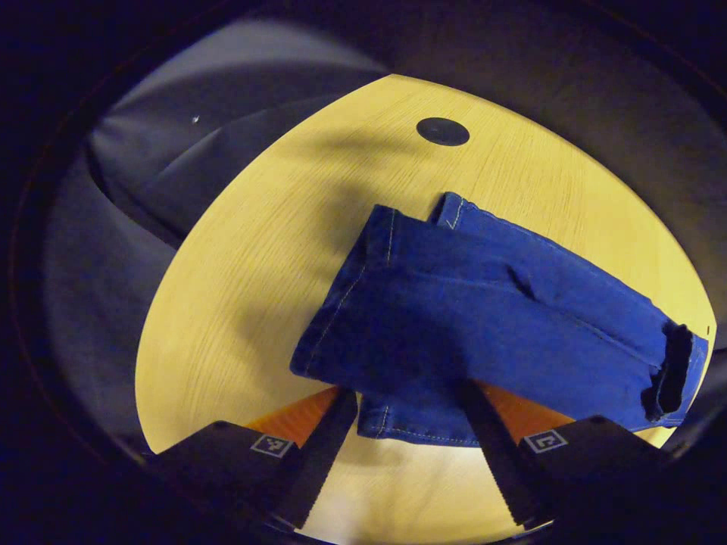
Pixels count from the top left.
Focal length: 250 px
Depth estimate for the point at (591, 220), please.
6.5 inches.

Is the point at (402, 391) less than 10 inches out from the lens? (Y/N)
Y.

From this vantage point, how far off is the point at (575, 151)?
7.3 inches.

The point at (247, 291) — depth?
6.5 inches.

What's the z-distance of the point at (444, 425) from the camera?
4.9 inches.

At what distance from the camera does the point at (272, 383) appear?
5.7 inches.

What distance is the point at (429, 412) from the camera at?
5.0 inches.

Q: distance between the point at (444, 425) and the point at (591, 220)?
10.4 inches.

